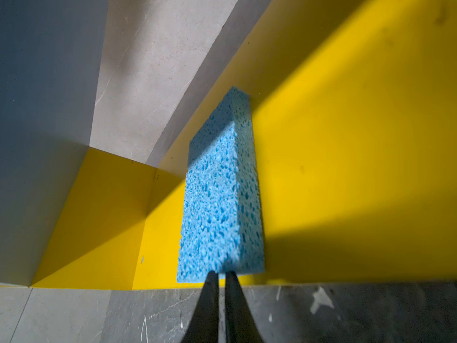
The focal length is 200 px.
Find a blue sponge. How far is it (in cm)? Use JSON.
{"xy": [220, 231], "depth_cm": 10.1}
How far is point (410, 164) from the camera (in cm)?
6.1
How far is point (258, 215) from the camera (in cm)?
10.1
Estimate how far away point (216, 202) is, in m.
0.112
